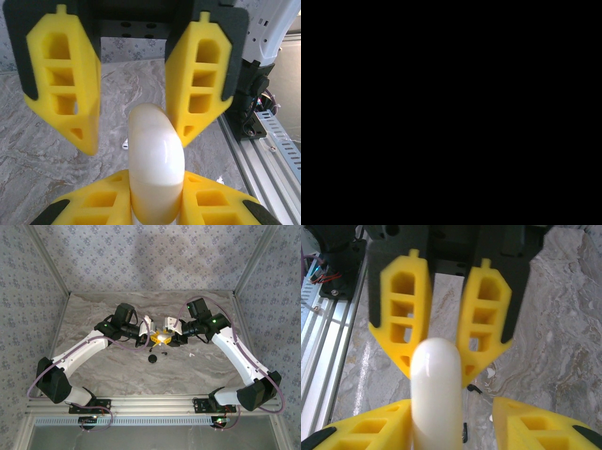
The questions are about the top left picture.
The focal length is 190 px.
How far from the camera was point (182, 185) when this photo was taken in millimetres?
68

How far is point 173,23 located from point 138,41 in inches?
22.93

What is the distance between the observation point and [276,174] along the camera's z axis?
352mm

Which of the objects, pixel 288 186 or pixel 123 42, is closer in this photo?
pixel 288 186

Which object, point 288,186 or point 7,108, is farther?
point 7,108

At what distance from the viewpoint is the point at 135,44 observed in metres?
0.658

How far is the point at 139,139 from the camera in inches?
2.71

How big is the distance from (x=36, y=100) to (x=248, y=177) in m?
0.382

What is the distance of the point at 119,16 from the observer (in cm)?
10.9

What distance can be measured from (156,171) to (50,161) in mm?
397

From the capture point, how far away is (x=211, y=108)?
88 mm

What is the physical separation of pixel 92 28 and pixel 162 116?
62 millimetres

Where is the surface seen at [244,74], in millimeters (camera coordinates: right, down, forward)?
(179, -76, 359)

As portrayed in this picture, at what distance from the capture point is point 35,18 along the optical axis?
0.068m

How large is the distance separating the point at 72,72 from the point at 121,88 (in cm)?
45.6

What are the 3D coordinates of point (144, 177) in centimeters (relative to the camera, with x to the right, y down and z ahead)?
(-0.3, 2.2, 6.2)

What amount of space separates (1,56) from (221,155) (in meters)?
0.778

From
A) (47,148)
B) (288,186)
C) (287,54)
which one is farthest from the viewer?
(287,54)

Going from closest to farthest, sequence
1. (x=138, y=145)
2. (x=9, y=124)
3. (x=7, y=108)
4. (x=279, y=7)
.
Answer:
(x=138, y=145) < (x=279, y=7) < (x=9, y=124) < (x=7, y=108)

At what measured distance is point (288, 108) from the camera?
46.2cm

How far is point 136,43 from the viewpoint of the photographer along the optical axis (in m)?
0.655

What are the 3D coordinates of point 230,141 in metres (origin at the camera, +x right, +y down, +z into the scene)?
(0.172, 0.062, 0.405)

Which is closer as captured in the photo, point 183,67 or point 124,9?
point 183,67
